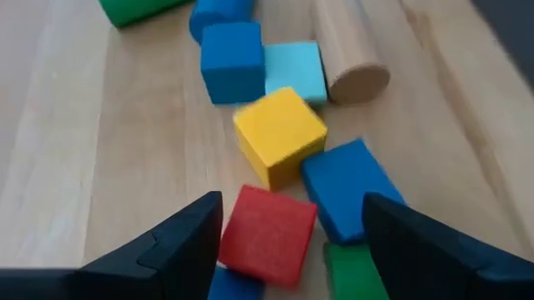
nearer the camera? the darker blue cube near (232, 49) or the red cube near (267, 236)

Of the darker blue cube near (232, 49) and the red cube near (267, 236), nearest the camera position is the red cube.

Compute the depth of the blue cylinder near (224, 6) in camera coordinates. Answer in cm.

The blue cylinder near (224, 6) has a depth from the camera of 16.9 cm.

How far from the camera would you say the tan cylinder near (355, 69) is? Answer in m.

Seen from the camera, the tan cylinder near (355, 69) lies at a depth of 0.144 m.

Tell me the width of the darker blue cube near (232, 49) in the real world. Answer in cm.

The darker blue cube near (232, 49) is approximately 3.0 cm in width.

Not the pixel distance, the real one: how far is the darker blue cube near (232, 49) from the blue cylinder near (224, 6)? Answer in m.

Going straight from the darker blue cube near (232, 49) to the blue cylinder near (224, 6) covers 0.034 m.

